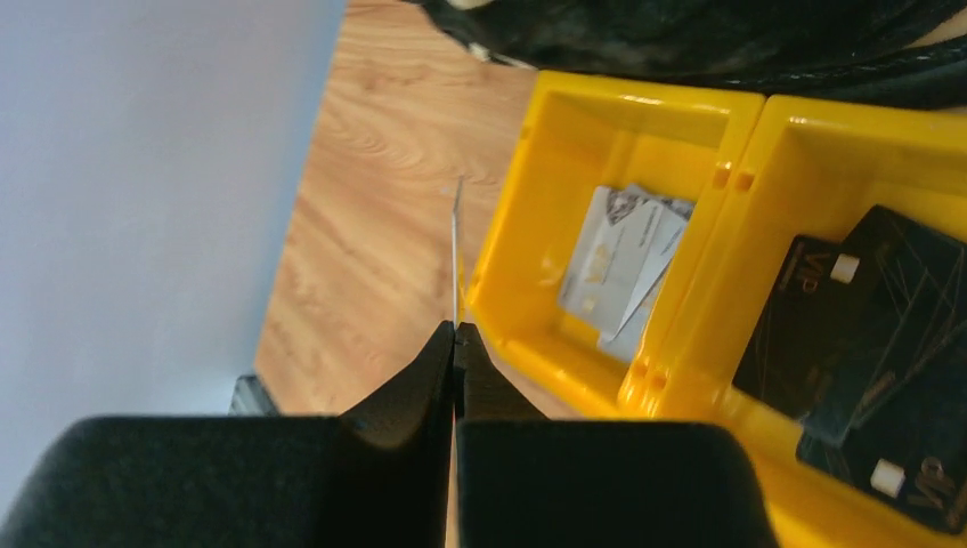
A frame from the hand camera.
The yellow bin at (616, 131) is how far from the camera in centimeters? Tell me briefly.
Roughly 30.2 centimeters.
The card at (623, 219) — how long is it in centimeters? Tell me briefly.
8.5 centimeters, roughly.
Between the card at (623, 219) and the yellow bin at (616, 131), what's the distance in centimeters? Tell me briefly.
Approximately 5.4 centimeters.
